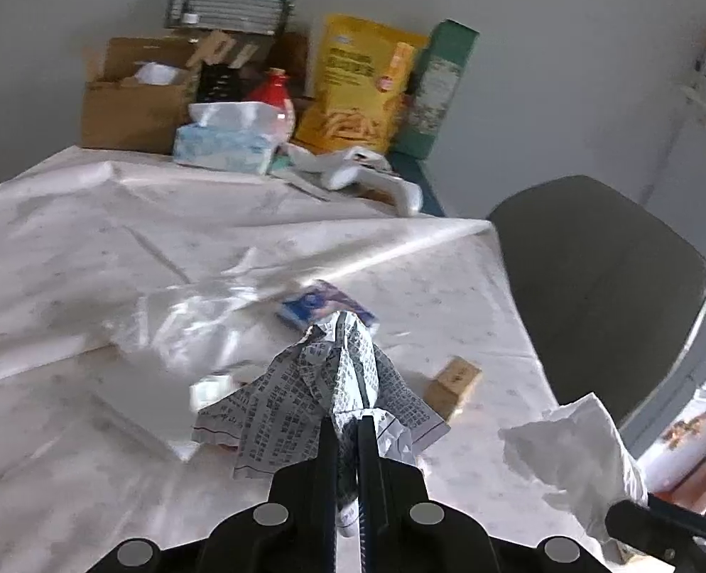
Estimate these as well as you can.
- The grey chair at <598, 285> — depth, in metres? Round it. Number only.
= 0.71
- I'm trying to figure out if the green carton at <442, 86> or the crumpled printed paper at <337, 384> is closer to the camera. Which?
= crumpled printed paper
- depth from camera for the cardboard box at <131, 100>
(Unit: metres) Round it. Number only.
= 0.55
